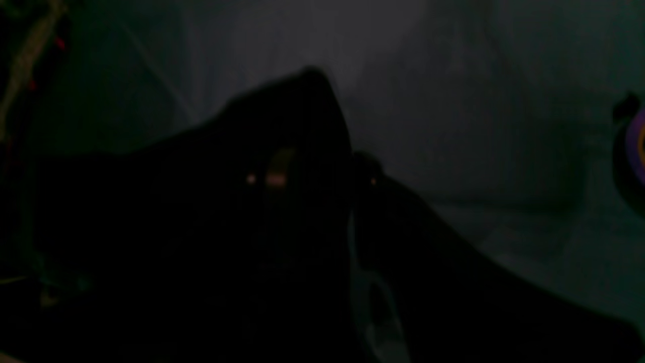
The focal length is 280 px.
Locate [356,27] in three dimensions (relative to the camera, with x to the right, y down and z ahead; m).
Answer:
(0.027, -0.126, 0.224)

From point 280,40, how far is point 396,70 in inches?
4.61

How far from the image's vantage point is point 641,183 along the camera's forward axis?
13.8cm

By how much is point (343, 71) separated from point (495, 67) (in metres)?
0.106

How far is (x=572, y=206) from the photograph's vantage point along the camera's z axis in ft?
0.493

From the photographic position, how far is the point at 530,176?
0.160 meters

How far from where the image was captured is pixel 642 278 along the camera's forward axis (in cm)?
13.4

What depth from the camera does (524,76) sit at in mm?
170

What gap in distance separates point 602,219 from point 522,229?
0.121ft

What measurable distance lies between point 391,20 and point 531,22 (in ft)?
0.301

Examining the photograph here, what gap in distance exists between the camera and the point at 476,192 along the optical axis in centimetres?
17.0

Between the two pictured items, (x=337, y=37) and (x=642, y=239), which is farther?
(x=337, y=37)

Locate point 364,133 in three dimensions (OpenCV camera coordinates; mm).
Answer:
(31, -36, 206)

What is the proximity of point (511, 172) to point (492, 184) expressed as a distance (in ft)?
0.042

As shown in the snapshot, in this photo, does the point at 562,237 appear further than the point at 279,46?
No

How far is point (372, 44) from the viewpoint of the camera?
216 millimetres

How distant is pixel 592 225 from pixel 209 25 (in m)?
0.365

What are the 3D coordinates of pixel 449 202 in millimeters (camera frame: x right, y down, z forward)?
(81, 13, 176)

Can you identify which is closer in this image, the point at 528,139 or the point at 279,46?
the point at 528,139

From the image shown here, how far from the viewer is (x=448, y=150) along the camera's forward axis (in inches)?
7.11

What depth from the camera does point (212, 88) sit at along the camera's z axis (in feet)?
0.921
